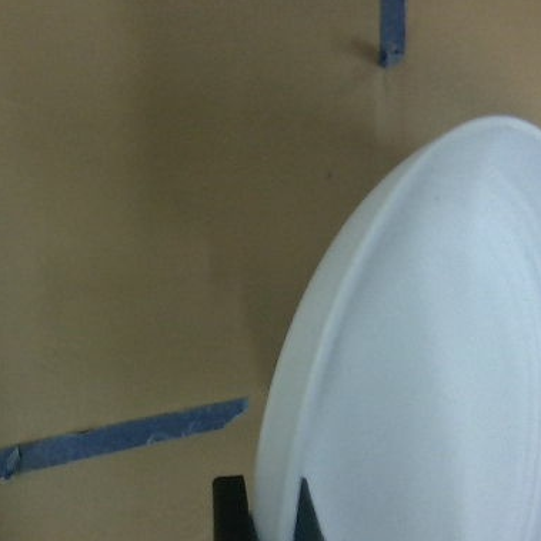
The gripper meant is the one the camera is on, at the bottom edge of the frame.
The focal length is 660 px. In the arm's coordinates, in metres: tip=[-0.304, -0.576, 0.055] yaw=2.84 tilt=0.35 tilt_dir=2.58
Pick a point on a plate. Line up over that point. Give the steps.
Plate: at (446, 404)
Going straight down, the gripper lands at: (176, 414)
Error right in the image ≈ 0.076 m
Error up in the image ≈ 0.008 m
Image right, in the arm's axes = (cos(yaw), sin(yaw)) = (cos(2.84), sin(2.84)) = (-0.955, 0.297)
Image up, in the arm's axes = (-sin(yaw), cos(yaw)) = (-0.297, -0.955)
Move = error right × image right + error up × image up = 0.076 × (-0.955, 0.297) + 0.008 × (-0.297, -0.955) = (-0.075, 0.015) m
New position = tip + move = (-0.304, -0.576) + (-0.075, 0.015) = (-0.379, -0.561) m
Length of the move = √((-0.075)² + 0.015²) = 0.076 m
Lined up before the move (within 0.02 m)? 0.076 ≥ 0.02, so no
